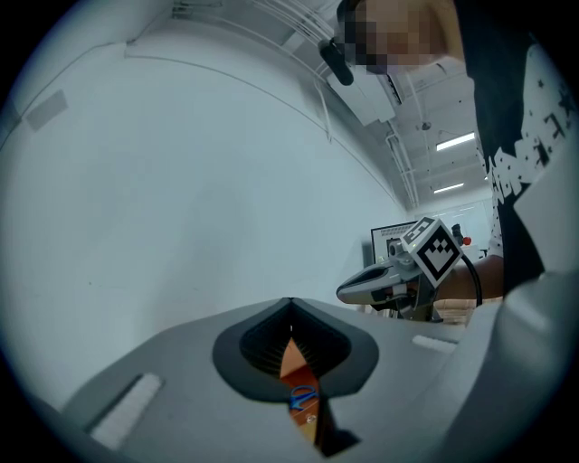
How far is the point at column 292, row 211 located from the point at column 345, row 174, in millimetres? about 708 mm
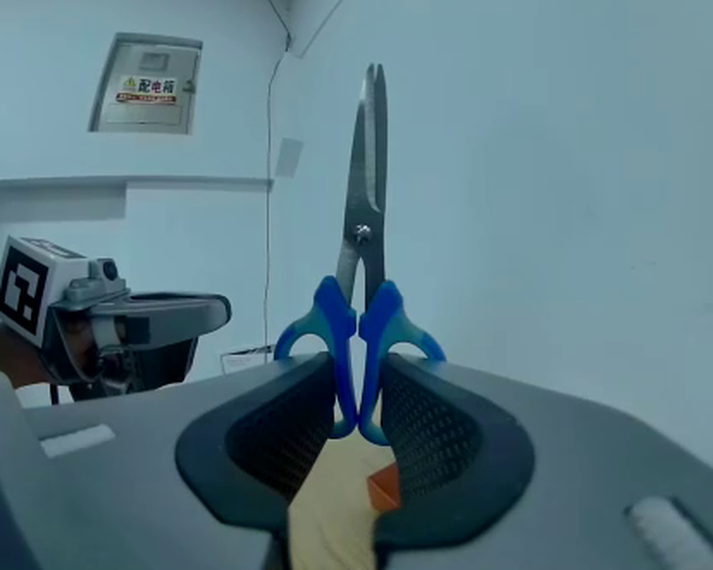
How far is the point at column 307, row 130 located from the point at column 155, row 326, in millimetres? about 1126 mm
